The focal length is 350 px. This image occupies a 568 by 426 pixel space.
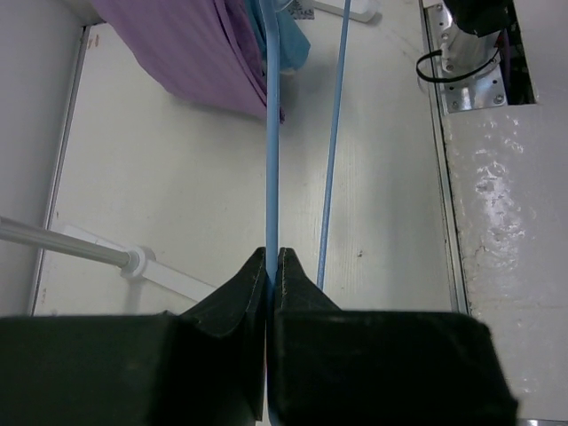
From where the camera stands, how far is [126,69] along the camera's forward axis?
717mm

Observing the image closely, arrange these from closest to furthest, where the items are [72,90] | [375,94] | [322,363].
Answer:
1. [322,363]
2. [375,94]
3. [72,90]

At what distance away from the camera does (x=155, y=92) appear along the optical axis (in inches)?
26.74

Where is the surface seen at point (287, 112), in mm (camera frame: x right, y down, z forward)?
(3, -180, 592)

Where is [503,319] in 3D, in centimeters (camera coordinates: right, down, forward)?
(27.2, 12.7, 43.0)

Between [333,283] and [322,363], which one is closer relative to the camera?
[322,363]

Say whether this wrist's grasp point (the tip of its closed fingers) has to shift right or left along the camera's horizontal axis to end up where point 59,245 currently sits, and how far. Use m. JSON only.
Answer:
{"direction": "left", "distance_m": 0.275}

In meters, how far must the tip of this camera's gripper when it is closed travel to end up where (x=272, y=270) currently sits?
0.027

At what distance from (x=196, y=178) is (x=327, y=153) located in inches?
9.08

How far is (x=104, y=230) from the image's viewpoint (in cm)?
62.4

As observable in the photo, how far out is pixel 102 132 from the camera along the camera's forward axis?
0.686 m

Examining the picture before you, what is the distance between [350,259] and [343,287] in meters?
0.041

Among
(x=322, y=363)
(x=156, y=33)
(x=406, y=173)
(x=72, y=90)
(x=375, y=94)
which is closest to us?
(x=322, y=363)

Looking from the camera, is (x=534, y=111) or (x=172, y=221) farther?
(x=172, y=221)

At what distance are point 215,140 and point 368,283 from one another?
357 mm

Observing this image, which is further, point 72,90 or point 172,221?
point 72,90

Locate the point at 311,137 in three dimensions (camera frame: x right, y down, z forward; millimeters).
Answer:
(42, -132, 569)

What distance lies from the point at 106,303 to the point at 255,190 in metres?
0.317

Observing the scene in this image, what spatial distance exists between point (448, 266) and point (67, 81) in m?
0.859

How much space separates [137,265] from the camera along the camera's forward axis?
0.556 metres

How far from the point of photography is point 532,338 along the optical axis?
0.417 m

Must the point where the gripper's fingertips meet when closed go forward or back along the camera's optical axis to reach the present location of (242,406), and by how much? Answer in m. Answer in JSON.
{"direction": "back", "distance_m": 0.072}

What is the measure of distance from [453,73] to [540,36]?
0.136m

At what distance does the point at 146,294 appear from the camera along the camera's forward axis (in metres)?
0.569

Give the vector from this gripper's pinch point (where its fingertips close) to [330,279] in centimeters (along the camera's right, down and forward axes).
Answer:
(7.0, 7.2, 35.3)

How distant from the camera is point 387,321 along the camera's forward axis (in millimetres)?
34

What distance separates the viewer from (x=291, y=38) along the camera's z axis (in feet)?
1.614
